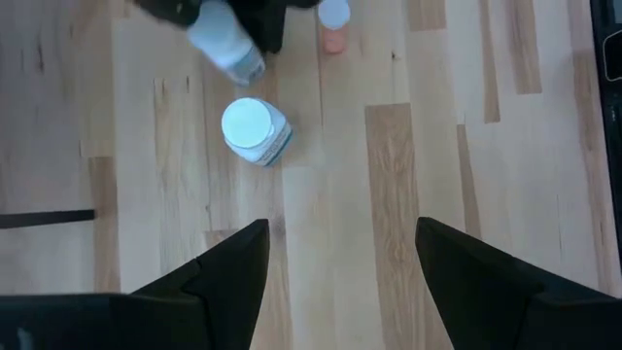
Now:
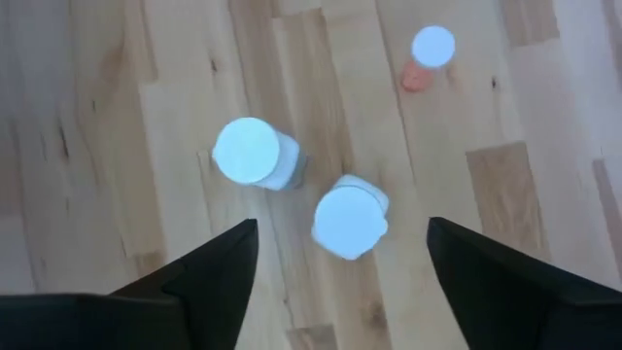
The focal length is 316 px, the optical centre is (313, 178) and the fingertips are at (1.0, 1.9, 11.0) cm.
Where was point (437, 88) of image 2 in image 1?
[350, 54]
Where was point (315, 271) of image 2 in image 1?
[234, 186]
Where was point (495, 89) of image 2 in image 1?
[393, 61]
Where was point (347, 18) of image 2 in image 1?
out of view
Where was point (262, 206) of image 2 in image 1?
[200, 131]
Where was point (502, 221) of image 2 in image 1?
[385, 161]
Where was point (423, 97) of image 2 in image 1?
[338, 59]
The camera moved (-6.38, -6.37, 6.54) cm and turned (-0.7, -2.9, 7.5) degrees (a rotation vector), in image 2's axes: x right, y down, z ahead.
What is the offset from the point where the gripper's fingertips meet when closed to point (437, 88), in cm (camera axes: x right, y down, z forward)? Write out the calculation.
Match in image 1: (350, 54)
Lens distortion: small
Without the rotation = (350, 54) rotated by (0.7, 2.9, -7.5) degrees = (350, 44)
Shift in x = 350 - 437 = -87 px
Pixels from centre = 350 - 313 = 37 px
Depth = (focal length * move right - pixels from centre * move ahead) / shift = (316 * (-6.38) - 37 * 6.54) / (-87) = (-2016.08 - 241.98) / (-87) = -2258.06 / (-87) = 26.0 cm
Right of the camera = (x - centre x) * depth / focal length = (437 - 313) * 26.0 / 316 = 10.2 cm
Down from the camera = (y - centre y) * depth / focal length = (88 - 178) * 26.0 / 316 = -7.4 cm
From the fingertips = (right, down, depth) - fingertips = (10.2, -7.4, 26.0) - (1.0, 1.9, 11.0) = (9.2, -9.3, 15.0) cm
Would closing now pinch that exact spot? no
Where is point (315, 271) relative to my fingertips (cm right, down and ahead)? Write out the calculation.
Match in image 1: (234, 186)
Lens distortion: small
Without the rotation = (234, 186) rotated by (0.7, 2.9, -7.5) degrees = (252, 191)
Shift in y = 191 - 271 = -80 px
Pixels from centre = 191 - 178 = 13 px
Depth = (focal length * move down - pixels from centre * move ahead) / shift = (316 * (-6.37) - 13 * 6.54) / (-80) = (-2012.92 - 85.02) / (-80) = -2097.94 / (-80) = 26.2 cm
Right of the camera = (x - centre x) * depth / focal length = (315 - 313) * 26.2 / 316 = 0.2 cm
Down from the camera = (y - centre y) * depth / focal length = (271 - 178) * 26.2 / 316 = 7.7 cm
From the fingertips = (right, down, depth) - fingertips = (0.2, 7.7, 26.2) - (1.0, 1.9, 11.0) = (-0.8, 5.8, 15.2) cm
Would closing now pinch that exact spot? no
